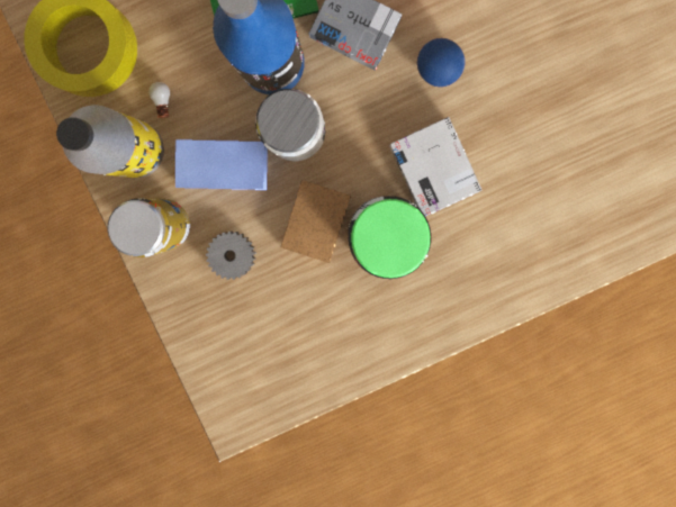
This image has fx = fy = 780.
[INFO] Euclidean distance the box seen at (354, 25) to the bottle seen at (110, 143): 12.3 inches.
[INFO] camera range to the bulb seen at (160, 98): 35.4 inches.
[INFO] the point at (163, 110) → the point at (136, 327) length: 39.5 inches.
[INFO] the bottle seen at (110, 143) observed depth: 29.7 inches.
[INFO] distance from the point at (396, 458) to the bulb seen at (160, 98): 46.7 inches.
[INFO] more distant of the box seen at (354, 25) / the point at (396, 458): The point at (396, 458).
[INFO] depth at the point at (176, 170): 35.1 inches.
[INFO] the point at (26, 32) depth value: 34.3 inches.
